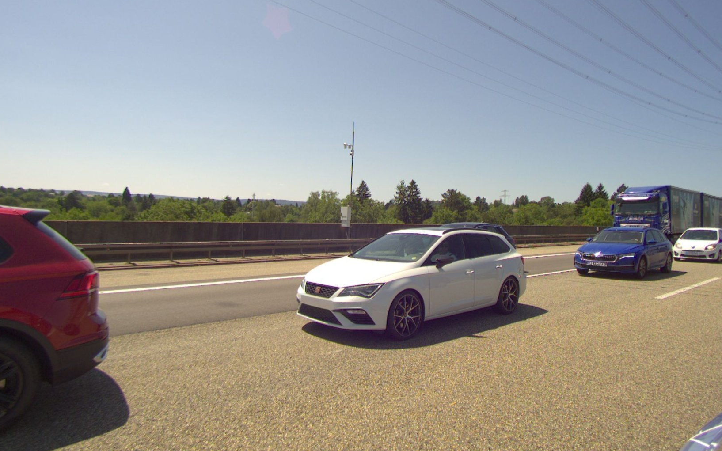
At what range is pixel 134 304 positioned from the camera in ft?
25.5

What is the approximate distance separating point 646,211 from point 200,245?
2509cm

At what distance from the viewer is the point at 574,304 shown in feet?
27.6

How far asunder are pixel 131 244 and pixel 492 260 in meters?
11.4

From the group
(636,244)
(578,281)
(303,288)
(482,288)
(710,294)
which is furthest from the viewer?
(636,244)

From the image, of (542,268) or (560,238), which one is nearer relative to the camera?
(542,268)

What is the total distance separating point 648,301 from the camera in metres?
8.88

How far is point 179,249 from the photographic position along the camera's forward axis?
14.7 m

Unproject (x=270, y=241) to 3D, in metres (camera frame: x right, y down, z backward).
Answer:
(-3.53, 0.60, -16.92)

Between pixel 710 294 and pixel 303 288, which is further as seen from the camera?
pixel 710 294

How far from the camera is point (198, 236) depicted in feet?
53.5

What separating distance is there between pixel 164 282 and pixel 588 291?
391 inches

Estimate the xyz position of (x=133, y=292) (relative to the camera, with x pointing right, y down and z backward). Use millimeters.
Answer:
(-4719, 1340, -8995)

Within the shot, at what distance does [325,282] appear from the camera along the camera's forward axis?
19.0 ft

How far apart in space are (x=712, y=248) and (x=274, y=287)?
1898 cm

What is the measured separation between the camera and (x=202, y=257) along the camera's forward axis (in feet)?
52.3

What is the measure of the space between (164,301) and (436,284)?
506 cm

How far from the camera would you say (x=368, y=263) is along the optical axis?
241 inches

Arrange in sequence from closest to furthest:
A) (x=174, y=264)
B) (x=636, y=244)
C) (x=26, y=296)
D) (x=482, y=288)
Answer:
(x=26, y=296)
(x=482, y=288)
(x=636, y=244)
(x=174, y=264)

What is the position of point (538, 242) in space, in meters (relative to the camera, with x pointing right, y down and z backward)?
(12.66, 1.15, -31.74)

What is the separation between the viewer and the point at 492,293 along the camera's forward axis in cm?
710

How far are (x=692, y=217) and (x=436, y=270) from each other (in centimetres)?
3159

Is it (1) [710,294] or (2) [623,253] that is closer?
(1) [710,294]
